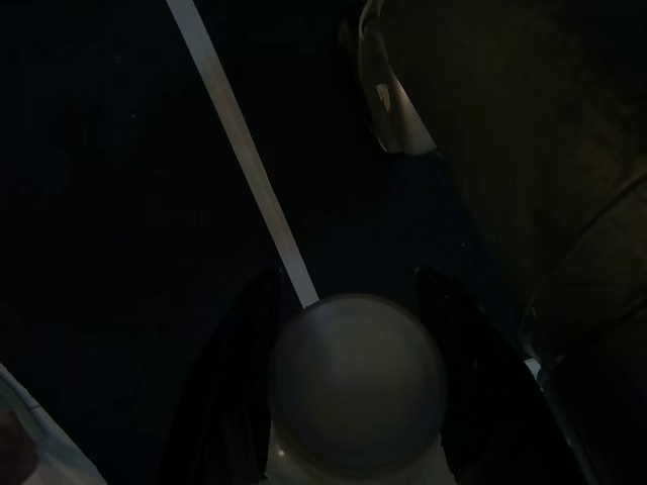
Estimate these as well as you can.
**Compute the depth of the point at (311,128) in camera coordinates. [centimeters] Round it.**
30 centimetres

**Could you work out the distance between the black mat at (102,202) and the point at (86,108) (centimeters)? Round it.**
6 centimetres

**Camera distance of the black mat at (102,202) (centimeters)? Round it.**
29 centimetres

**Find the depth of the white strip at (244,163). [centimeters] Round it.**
30 centimetres

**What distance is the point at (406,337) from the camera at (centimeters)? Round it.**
8 centimetres

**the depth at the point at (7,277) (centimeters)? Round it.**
30 centimetres

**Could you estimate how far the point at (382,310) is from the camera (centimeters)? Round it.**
9 centimetres

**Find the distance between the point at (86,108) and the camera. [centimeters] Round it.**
27 centimetres

